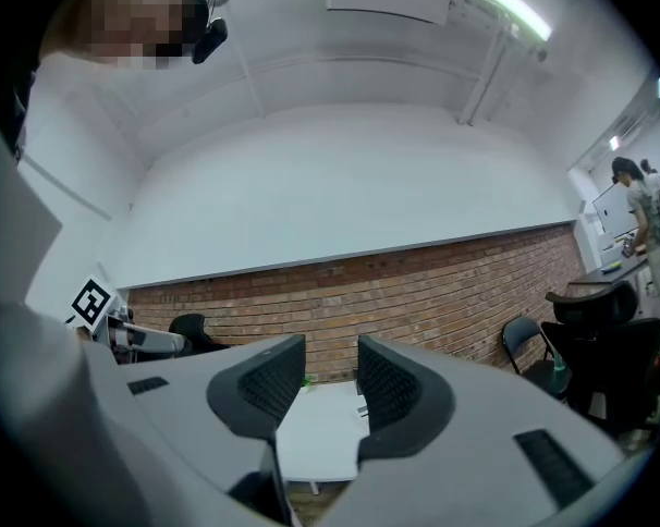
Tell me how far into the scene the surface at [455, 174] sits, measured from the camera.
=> I'd estimate 38.3 inches.
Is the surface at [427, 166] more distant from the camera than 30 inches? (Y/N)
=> Y
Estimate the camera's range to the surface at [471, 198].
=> The camera is 35.7 inches from the surface at [471, 198].
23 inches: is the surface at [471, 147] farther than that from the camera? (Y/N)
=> Y
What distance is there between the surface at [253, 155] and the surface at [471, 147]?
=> That's roughly 80.1 inches.
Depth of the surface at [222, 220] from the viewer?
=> Depth: 38.9 inches.
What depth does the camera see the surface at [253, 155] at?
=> The depth is 45.4 inches.
